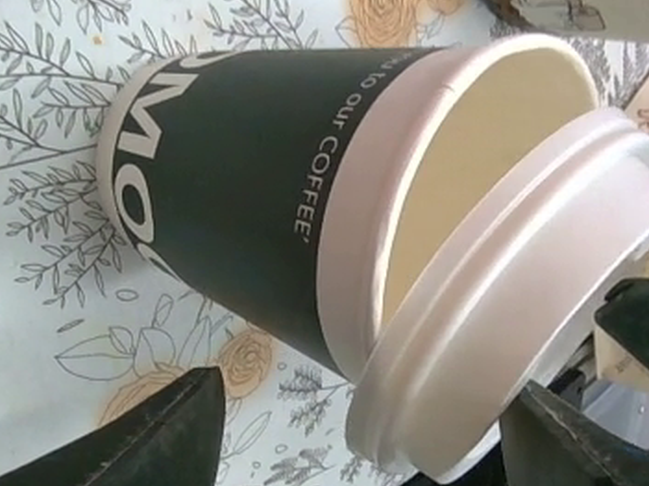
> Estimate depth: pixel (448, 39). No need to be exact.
0.30 m
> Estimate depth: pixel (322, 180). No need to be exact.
0.13 m
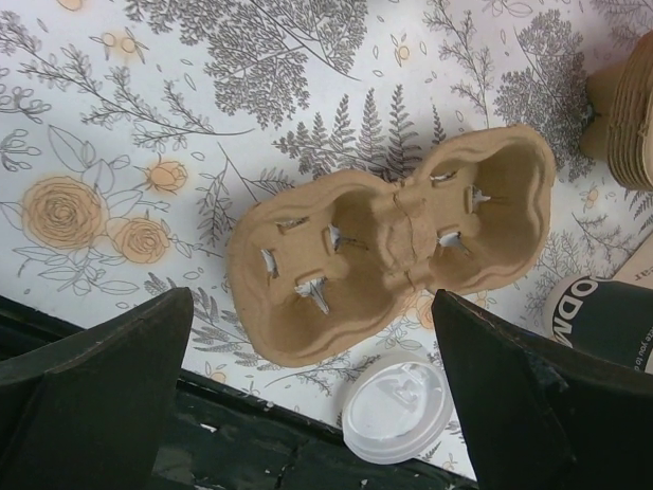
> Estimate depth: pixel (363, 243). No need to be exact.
0.25 m
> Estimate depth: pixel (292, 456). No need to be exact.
0.31 m
